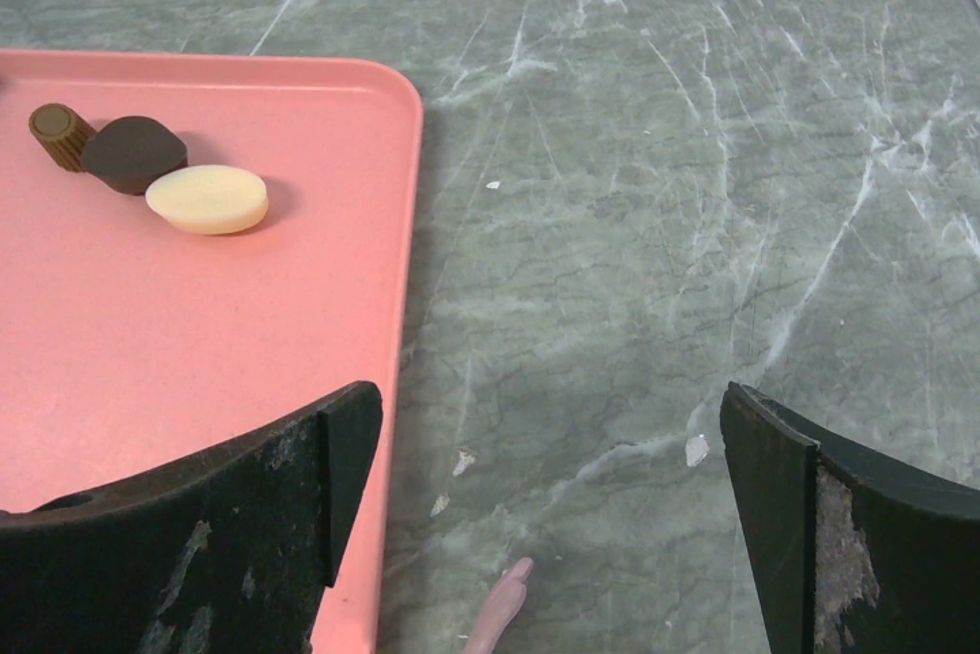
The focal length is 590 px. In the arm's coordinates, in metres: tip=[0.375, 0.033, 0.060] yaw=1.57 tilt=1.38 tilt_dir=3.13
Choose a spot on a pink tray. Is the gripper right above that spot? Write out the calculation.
Pink tray: pixel (168, 334)
Where the gripper would land: (549, 459)
Error right in the picture ≈ -0.134 m
Error up in the picture ≈ 0.039 m
Picture right, in the arm's axes = (cos(yaw), sin(yaw)) = (cos(1.57), sin(1.57)) = (0.001, 1.000)
Picture up, in the arm's axes = (-sin(yaw), cos(yaw)) = (-1.000, 0.001)
Move = error right × picture right + error up × picture up = -0.134 × (0.001, 1.000) + 0.039 × (-1.000, 0.001) = (-0.039, -0.134) m
New position = tip + move = (0.375, 0.033) + (-0.039, -0.134) = (0.336, -0.101) m
Distance to move = √((-0.039)² + (-0.134)²) = 0.140 m
Lined up (within 0.02 m)? 0.140 ≥ 0.02, so no
